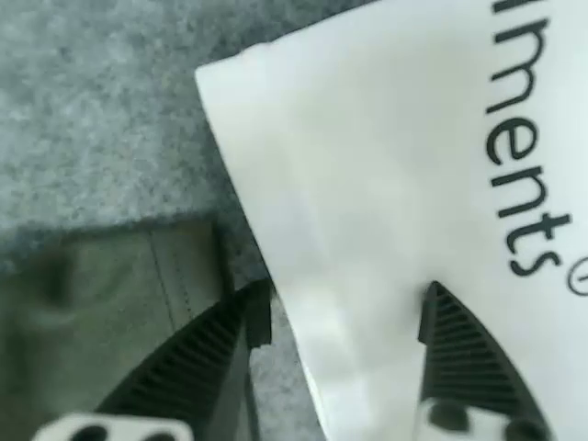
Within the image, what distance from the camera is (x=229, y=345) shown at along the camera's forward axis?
100 mm

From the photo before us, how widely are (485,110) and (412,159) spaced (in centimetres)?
2.2

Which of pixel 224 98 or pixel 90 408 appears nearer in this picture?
pixel 224 98

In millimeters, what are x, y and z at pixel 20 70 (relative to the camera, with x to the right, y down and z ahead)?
(-69, -38, 106)

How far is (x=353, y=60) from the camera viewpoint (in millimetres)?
104

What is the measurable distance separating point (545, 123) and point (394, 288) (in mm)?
59

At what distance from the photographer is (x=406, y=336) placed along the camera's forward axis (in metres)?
0.126

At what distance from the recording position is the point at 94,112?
10.9 centimetres

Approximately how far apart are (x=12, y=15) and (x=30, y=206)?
0.049 metres

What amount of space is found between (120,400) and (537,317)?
0.112 metres

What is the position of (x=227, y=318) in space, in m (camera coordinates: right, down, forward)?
(-0.017, 0.025, 0.108)

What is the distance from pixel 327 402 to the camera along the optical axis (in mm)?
134

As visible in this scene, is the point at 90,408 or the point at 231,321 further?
the point at 90,408

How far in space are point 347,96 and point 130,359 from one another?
9.8 centimetres

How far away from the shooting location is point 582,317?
121 millimetres

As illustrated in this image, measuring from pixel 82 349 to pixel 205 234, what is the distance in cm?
5.0

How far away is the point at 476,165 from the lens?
4.38 inches

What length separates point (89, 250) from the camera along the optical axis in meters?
0.114

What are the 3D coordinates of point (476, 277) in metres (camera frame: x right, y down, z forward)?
(0.053, 0.016, 0.120)

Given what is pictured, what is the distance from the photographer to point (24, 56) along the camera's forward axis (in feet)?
0.343
